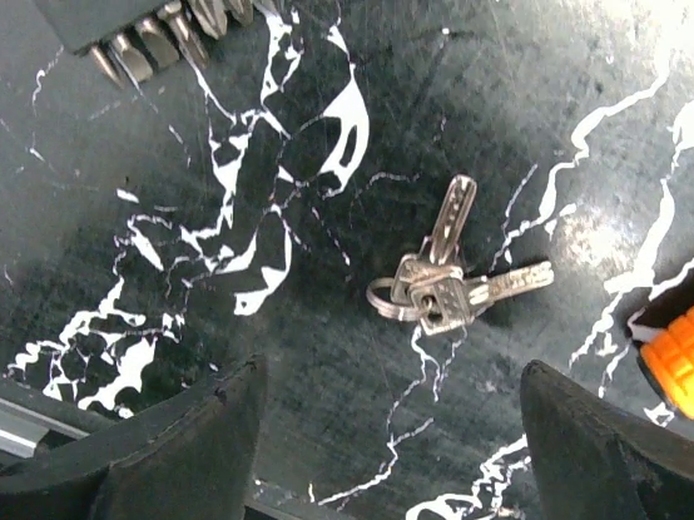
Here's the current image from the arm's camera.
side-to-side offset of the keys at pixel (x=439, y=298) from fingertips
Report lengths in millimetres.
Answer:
Right: 14 millimetres
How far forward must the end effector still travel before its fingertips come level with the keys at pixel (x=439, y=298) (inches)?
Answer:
~0.8 inches
